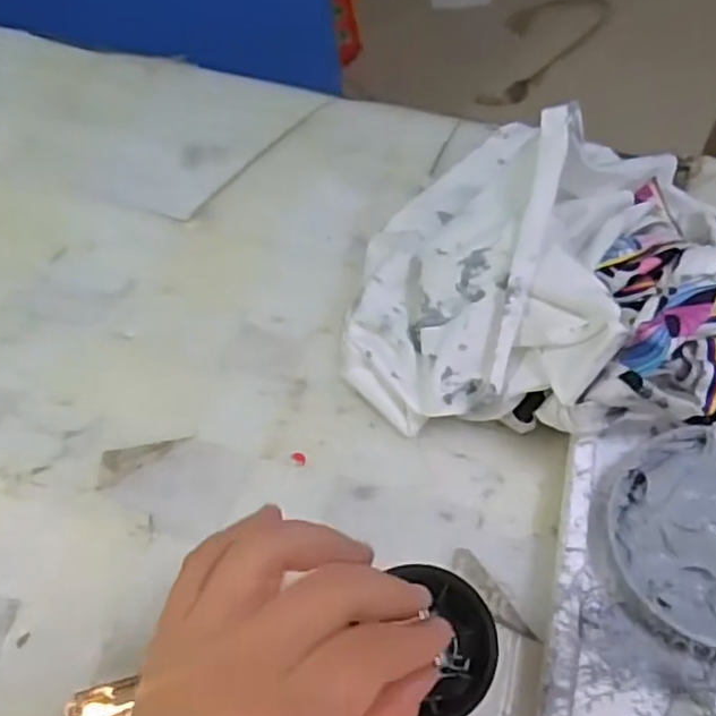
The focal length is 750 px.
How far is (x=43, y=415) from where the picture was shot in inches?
14.93

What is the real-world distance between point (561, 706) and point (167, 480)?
202 millimetres

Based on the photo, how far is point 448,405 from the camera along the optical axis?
35.2 cm

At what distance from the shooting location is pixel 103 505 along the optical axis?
0.352 meters

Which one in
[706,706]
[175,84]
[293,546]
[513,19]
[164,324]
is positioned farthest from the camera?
[513,19]

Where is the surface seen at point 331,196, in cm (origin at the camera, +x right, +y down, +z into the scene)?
(-1.5, -9.2, 44.1)

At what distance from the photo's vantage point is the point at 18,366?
0.391m

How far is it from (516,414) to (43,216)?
0.942ft

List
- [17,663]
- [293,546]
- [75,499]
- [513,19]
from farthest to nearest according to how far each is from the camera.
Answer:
1. [513,19]
2. [75,499]
3. [17,663]
4. [293,546]

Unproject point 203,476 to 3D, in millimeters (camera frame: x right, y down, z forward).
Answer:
(-74, 57, 359)

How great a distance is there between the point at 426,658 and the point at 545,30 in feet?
5.224

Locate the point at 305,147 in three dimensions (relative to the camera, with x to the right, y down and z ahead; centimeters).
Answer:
(-3.1, -12.4, 46.0)

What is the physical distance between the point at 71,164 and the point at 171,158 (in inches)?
2.29

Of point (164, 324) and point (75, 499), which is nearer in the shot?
point (75, 499)

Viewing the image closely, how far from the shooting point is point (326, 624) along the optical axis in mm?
222

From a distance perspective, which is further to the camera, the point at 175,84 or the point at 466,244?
the point at 175,84

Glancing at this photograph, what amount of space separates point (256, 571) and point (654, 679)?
0.577 feet

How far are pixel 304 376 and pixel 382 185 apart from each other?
0.129 meters

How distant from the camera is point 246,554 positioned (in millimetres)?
241

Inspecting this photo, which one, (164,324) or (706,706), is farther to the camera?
(164,324)

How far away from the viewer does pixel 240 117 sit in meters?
0.472

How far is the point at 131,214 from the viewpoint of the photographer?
1.439 feet

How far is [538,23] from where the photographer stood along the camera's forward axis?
1588 millimetres
